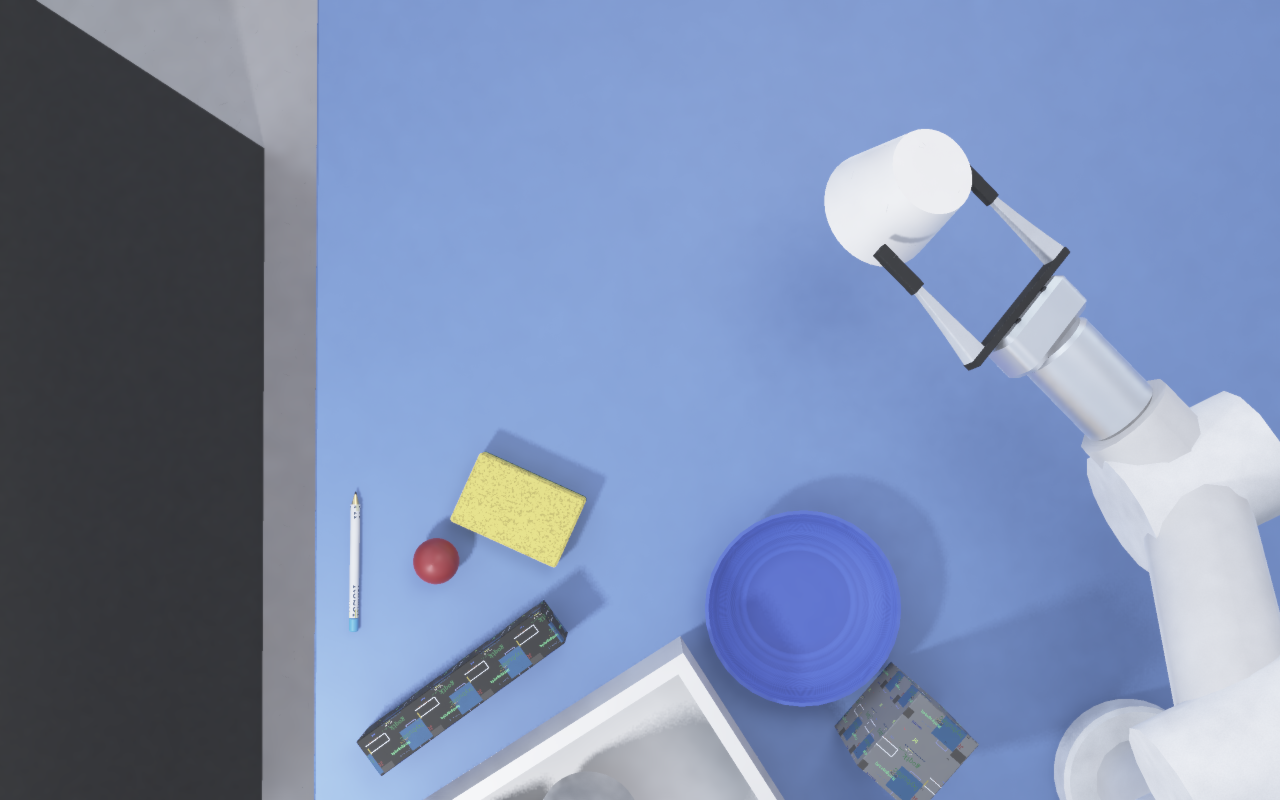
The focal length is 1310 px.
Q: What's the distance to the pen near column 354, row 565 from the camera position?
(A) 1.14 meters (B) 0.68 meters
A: A
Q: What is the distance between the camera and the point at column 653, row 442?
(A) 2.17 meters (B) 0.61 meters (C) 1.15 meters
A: C
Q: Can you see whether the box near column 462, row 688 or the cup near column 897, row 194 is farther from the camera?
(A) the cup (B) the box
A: B
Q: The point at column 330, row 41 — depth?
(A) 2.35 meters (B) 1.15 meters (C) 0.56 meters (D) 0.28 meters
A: B
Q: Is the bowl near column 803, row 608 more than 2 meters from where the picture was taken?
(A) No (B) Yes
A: A
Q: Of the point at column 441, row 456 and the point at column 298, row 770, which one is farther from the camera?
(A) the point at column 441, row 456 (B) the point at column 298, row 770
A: B
